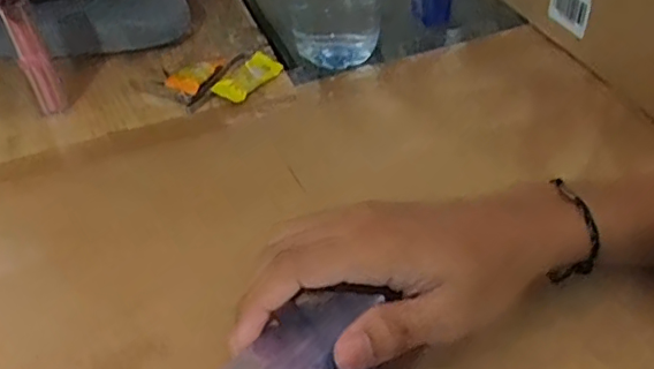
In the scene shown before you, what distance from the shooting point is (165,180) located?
0.396m

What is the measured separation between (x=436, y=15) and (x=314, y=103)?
0.490ft

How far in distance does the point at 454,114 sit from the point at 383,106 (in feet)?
0.164

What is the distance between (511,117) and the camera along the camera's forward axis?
0.420 metres

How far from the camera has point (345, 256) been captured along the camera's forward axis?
28.0cm

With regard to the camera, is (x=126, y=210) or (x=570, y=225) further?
(x=126, y=210)

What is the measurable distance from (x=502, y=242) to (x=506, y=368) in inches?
2.26

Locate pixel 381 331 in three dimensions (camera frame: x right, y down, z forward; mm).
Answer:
(21, 57, 251)

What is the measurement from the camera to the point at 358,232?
28.8cm

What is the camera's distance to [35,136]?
0.435 metres

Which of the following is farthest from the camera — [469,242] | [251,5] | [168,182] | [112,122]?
[251,5]

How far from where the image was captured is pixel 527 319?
305mm

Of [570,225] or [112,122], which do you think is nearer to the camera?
[570,225]

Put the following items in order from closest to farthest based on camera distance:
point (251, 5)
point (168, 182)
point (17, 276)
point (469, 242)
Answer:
1. point (469, 242)
2. point (17, 276)
3. point (168, 182)
4. point (251, 5)

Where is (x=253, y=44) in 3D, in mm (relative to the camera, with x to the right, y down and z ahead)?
(-57, -109, 501)

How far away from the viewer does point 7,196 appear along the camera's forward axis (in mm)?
392

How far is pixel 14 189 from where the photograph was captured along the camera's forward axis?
397mm

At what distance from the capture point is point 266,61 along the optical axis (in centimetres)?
47.5

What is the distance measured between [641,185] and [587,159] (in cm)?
4.0

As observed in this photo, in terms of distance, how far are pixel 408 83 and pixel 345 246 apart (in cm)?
21.4

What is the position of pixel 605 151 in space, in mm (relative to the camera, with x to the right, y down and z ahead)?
(164, -19, 379)

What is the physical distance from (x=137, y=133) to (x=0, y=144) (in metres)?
0.092

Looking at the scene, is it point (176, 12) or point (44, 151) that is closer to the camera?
point (44, 151)
